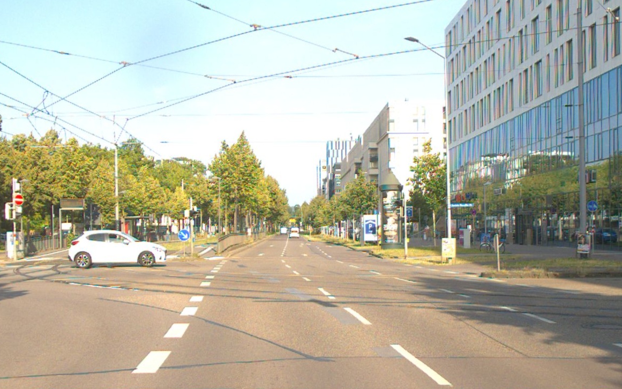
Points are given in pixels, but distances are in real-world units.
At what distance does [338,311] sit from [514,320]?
3156 mm

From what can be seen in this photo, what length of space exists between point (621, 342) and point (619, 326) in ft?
7.28

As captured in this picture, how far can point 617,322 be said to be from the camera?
1374 cm

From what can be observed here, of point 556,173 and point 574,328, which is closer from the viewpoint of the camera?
point 574,328

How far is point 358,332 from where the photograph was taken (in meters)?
12.4

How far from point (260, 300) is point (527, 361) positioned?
905cm

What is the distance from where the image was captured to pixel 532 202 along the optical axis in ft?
236

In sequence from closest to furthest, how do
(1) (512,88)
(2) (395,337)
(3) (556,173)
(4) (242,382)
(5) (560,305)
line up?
1. (4) (242,382)
2. (2) (395,337)
3. (5) (560,305)
4. (3) (556,173)
5. (1) (512,88)

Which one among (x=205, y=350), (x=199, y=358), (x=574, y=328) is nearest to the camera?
(x=199, y=358)

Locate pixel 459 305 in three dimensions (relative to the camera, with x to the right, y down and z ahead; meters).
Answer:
(2.89, 2.05, 16.68)

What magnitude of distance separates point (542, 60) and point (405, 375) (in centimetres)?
6300

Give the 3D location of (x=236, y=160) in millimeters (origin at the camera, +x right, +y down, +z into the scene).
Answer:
(-5646, -2457, 65602)

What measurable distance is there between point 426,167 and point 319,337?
4445 centimetres

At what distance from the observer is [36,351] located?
10.5 metres

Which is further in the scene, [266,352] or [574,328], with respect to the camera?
[574,328]

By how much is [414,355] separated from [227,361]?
2.24 m

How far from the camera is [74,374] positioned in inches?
352

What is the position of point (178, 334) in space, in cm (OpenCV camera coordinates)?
(-191, 191, 1237)

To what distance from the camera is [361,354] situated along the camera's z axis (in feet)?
33.9

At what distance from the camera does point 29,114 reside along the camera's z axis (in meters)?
32.7

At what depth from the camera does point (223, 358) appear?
9981 millimetres

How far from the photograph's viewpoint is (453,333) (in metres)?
12.3

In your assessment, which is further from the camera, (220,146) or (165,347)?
(220,146)
